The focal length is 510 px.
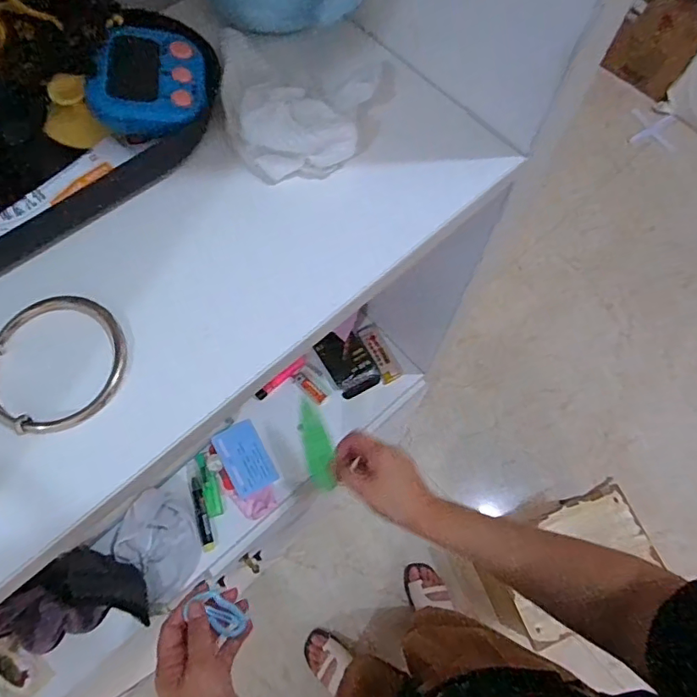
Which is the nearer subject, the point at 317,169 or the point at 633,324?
the point at 317,169

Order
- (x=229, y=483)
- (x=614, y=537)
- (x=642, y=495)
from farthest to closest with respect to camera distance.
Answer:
(x=642, y=495)
(x=614, y=537)
(x=229, y=483)

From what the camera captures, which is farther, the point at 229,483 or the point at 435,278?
the point at 435,278

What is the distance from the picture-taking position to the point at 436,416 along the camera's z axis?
1466 mm

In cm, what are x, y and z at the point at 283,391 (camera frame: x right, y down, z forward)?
(-8.6, 5.7, 67.2)

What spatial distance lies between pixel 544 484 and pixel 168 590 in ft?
3.747

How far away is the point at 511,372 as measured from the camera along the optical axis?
1.537 meters

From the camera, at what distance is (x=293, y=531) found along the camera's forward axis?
1346 mm

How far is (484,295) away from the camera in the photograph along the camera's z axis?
1600 mm

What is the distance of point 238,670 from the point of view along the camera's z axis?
1236mm

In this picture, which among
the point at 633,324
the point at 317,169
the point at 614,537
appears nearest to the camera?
the point at 317,169

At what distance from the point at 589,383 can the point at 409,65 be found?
1.459 metres

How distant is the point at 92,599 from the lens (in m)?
0.566

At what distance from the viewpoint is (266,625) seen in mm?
1288

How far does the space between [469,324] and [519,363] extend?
19.7 cm

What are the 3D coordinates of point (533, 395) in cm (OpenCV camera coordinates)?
(53.6, 13.7, 151.1)

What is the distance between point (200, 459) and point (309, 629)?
2.893 feet

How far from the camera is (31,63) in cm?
26.3

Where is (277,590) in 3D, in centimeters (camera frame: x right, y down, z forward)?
(-18.2, 61.6, 131.3)

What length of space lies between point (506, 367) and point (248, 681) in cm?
106.8

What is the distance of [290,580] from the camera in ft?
4.339

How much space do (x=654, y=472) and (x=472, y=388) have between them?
537 mm

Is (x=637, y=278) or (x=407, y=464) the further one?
(x=637, y=278)
